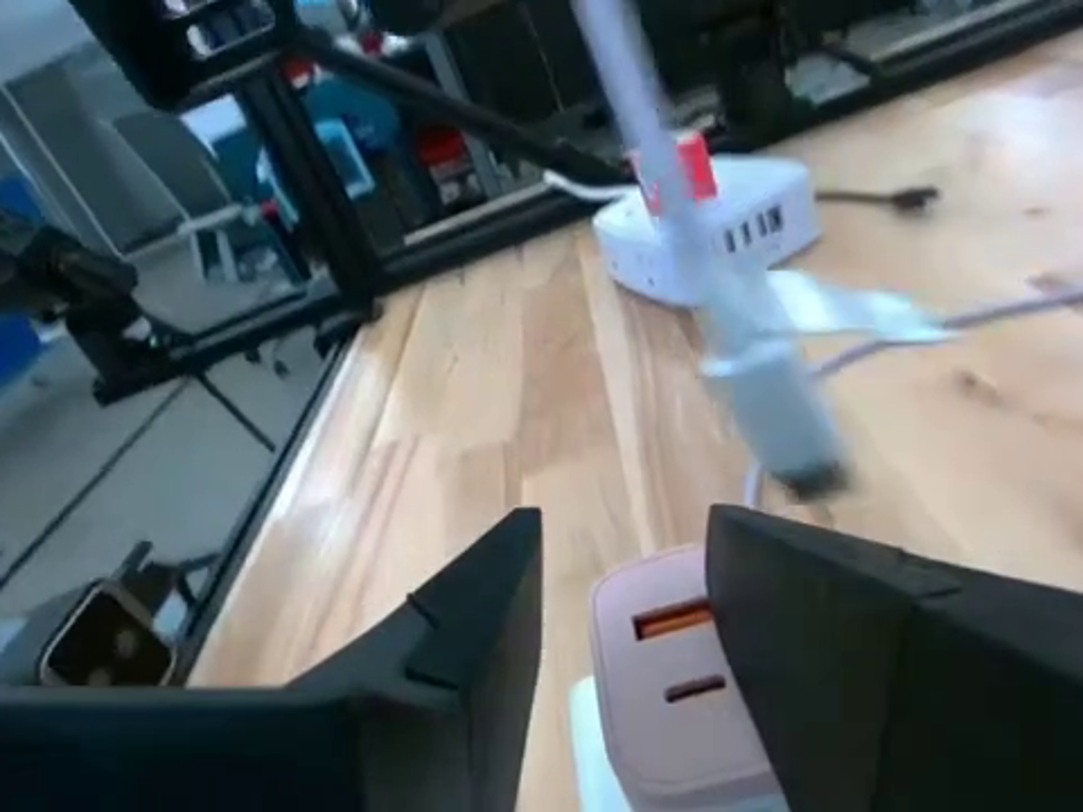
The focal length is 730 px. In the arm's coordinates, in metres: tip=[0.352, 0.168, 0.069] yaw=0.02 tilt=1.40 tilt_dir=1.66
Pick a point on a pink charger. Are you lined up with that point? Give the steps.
Pink charger: at (684, 664)
Going straight down, the gripper lands at: (641, 581)
Offset right in the picture ≈ 0.004 m
Offset up in the picture ≈ -0.017 m
Picture right, in the arm's axes = (cos(yaw), sin(yaw)) = (cos(0.02), sin(0.02)) = (1.000, 0.020)
Picture up, in the arm's axes = (-sin(yaw), cos(yaw)) = (-0.020, 1.000)
Move = offset right × picture right + offset up × picture up = 0.004 × (1.000, 0.020) + (-0.017) × (-0.020, 1.000) = (0.004, -0.017) m
Target = tip + move = (0.352, 0.168) + (0.004, -0.017) = (0.356, 0.151) m
Length of the move = √(0.004² + (-0.017)²) = 0.017 m
Lined up (within 0.02 m)? 0.017 < 0.02, so yes
